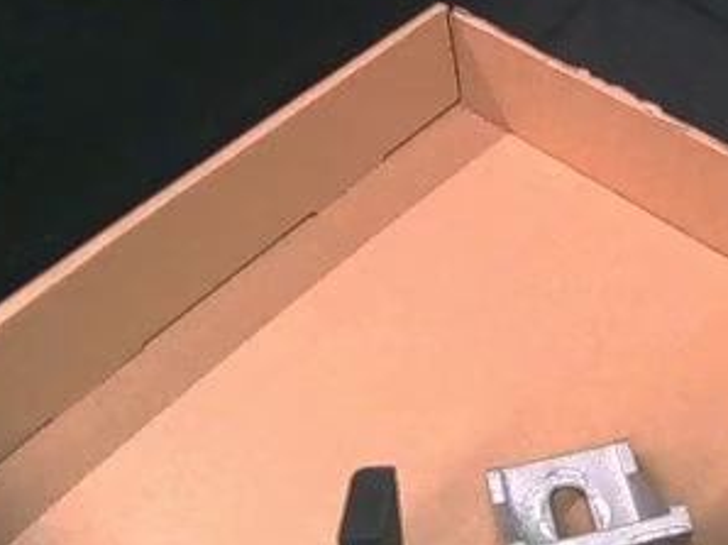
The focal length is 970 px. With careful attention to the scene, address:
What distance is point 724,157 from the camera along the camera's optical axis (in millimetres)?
246

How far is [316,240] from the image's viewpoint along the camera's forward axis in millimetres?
300

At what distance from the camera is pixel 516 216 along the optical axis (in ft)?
0.961

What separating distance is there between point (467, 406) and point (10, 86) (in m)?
0.222

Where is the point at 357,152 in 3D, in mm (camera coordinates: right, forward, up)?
(-1, 305, 38)

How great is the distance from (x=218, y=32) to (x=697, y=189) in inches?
7.92

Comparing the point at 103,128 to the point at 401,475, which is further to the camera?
the point at 103,128

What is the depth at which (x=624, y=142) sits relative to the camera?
0.899ft

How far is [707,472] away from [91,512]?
0.152m

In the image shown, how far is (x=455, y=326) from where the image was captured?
10.70 inches

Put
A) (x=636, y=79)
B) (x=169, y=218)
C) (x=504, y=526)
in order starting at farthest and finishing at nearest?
(x=636, y=79) → (x=169, y=218) → (x=504, y=526)

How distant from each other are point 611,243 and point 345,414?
92 mm

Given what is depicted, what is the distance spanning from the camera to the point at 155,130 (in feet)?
1.134

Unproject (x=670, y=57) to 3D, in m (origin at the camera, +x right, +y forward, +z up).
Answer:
(0.110, 0.329, 0.077)

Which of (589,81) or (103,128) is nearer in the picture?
(589,81)

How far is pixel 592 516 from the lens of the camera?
0.229 m

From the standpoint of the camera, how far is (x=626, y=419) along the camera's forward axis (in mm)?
245

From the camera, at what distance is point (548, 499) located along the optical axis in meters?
0.229

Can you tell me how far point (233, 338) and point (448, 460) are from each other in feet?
0.239

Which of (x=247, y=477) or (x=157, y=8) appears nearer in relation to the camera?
(x=247, y=477)

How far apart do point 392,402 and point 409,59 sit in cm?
10.8

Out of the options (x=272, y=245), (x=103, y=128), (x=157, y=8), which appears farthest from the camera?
(x=157, y=8)

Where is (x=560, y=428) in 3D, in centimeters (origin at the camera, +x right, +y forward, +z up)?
(5.1, 24.7, -4.0)
